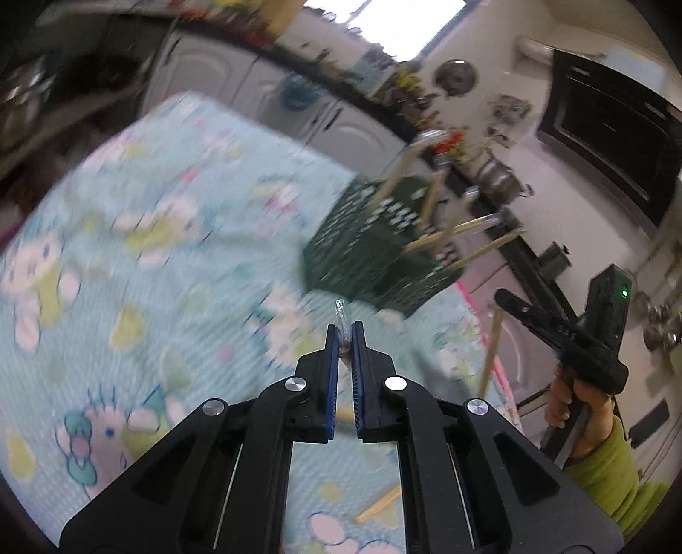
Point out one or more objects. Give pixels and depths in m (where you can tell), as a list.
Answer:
- clear wrapper (341, 311)
- light blue cartoon-print cloth (149, 255): 0.192 m
- dark green perforated basket (375, 255): 0.274 m

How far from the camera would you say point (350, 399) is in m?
0.230

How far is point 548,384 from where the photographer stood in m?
0.430

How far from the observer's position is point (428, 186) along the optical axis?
0.303 m

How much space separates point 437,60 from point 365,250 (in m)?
1.825

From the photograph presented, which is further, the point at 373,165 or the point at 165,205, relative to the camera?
the point at 373,165

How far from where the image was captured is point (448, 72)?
1276mm

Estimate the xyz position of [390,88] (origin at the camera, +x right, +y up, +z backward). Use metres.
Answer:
(0.315, 1.152, -1.343)

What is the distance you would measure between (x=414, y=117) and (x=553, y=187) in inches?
37.98

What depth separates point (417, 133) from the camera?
4.348 ft

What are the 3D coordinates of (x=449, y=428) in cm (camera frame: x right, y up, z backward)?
(3.2, -4.7, -6.4)

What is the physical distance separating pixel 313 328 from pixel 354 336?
0.528 feet

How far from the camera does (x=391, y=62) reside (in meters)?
1.261

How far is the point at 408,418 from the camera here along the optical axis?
6.3 centimetres

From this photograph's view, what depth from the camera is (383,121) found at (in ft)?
3.515

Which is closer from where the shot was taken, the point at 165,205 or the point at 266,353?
the point at 266,353

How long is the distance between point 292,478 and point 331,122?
47.97 inches

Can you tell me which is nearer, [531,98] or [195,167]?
[195,167]
